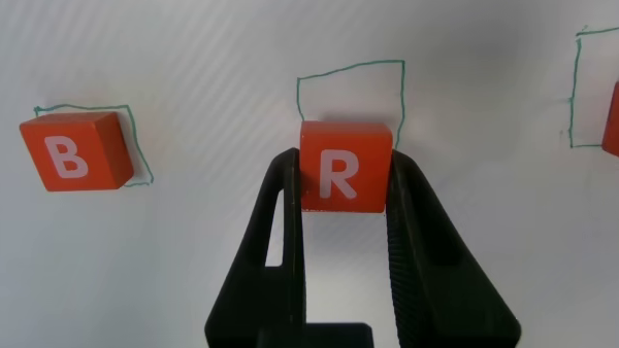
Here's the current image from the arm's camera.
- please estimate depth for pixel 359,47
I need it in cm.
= 12.5
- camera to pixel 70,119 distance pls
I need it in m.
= 0.129
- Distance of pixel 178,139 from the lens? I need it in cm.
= 14.2
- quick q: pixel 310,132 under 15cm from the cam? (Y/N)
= Y.
